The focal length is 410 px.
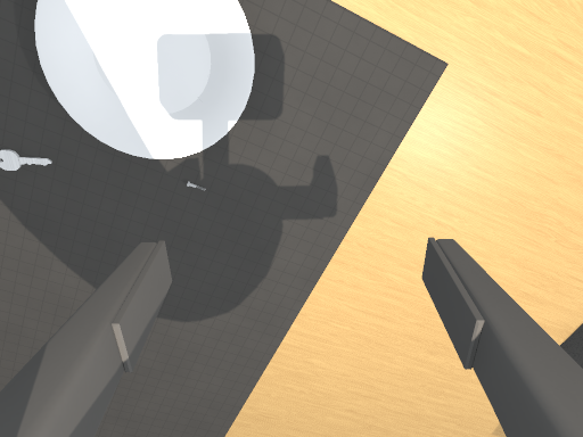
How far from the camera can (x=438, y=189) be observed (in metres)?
1.261

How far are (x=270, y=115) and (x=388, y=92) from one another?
0.367 feet

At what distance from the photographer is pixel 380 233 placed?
4.351 ft

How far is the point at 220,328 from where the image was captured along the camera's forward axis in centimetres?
50.3

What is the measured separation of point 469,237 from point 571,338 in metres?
0.691

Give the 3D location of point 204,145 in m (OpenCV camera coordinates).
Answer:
(-0.080, -0.067, 0.371)

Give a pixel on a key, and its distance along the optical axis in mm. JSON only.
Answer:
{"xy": [17, 161], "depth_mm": 384}

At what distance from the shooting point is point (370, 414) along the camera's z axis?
1769 millimetres

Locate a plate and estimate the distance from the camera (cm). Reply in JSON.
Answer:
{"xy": [148, 69], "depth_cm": 35.1}

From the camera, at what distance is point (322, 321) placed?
149.4 cm

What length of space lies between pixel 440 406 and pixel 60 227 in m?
1.806

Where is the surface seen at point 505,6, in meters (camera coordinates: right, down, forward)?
(0.537, -0.534, 1.023)

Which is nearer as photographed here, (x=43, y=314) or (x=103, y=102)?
(x=103, y=102)

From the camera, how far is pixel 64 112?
1.208ft

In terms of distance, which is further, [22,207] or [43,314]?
[43,314]

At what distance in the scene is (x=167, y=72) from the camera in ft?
1.159

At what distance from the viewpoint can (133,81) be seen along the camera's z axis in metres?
0.355

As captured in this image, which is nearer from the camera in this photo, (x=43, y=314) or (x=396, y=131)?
(x=396, y=131)

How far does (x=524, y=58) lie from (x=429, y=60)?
92.3 cm
